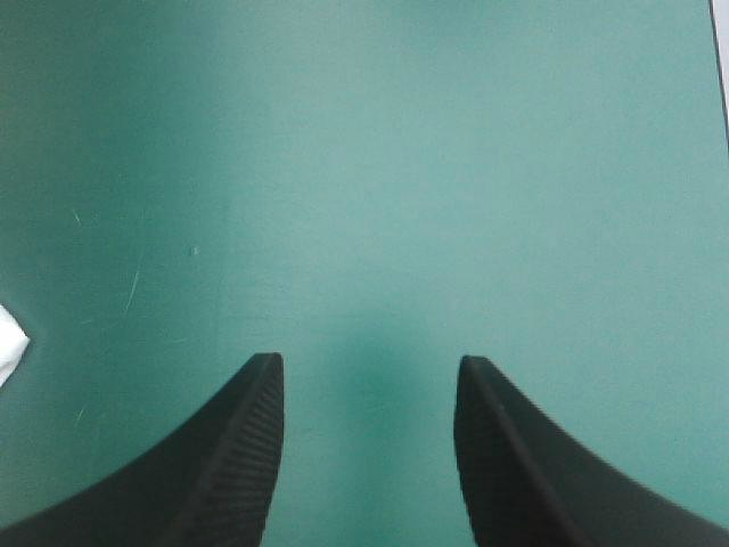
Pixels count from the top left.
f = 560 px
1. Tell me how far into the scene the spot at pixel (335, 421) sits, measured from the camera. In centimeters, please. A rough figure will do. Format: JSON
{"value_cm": 33}
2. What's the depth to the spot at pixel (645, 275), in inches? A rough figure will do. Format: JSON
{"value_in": 13}
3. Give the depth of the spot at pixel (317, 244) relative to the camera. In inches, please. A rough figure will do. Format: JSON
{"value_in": 14}
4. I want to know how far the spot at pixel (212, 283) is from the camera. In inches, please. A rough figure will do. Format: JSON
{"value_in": 13}
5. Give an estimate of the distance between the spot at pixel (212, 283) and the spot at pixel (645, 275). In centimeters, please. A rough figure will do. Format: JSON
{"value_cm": 26}
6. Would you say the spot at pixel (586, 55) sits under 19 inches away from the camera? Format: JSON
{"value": true}
